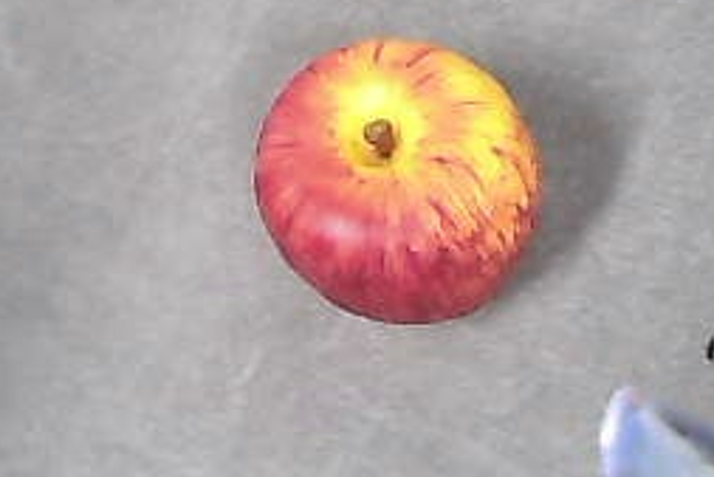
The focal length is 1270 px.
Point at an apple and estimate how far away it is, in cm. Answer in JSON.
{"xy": [399, 162], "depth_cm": 30.7}
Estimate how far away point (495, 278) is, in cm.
31.7
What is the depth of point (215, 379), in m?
0.369
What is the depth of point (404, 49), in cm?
31.9
